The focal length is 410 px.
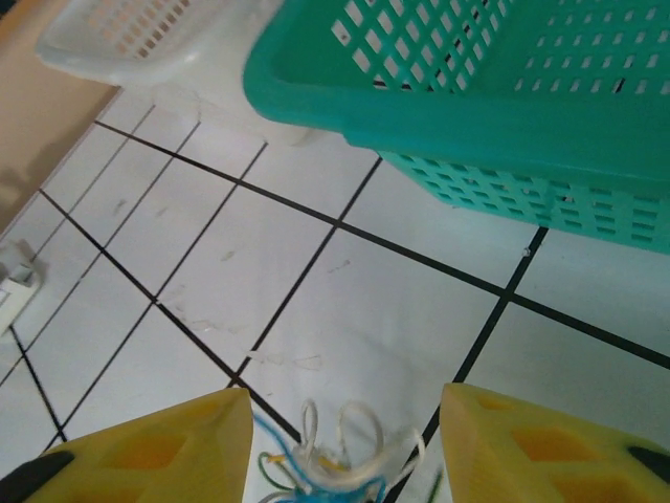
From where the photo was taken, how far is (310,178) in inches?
10.30

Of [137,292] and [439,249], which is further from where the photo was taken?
[137,292]

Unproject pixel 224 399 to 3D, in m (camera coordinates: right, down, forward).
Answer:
(-0.022, 0.029, 0.083)

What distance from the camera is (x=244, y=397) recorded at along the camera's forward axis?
0.089m

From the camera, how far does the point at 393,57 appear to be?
0.574 ft

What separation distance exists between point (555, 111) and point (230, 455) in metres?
0.091

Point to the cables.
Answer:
(335,461)

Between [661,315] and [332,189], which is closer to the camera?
[661,315]

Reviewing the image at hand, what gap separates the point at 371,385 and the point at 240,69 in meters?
0.159

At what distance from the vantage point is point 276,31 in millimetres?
145

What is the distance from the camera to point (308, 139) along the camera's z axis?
0.279 metres

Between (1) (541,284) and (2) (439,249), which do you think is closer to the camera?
(1) (541,284)

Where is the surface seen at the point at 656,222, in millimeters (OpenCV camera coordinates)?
(95, -10, 120)

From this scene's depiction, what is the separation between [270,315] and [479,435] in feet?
0.553

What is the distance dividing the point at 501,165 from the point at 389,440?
0.416ft

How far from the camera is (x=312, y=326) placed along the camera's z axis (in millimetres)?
210

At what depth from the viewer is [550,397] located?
0.148 metres

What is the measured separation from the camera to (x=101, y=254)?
341 mm
